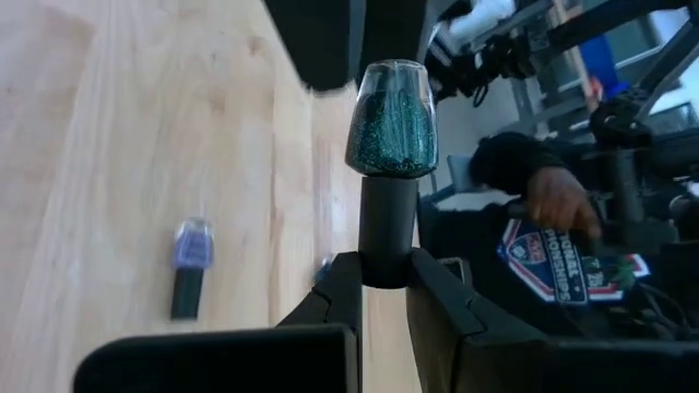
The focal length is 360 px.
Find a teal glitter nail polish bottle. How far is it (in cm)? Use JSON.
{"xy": [391, 140], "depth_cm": 9.2}
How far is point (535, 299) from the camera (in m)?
0.595
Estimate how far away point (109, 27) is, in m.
0.228
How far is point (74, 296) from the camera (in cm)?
17.7
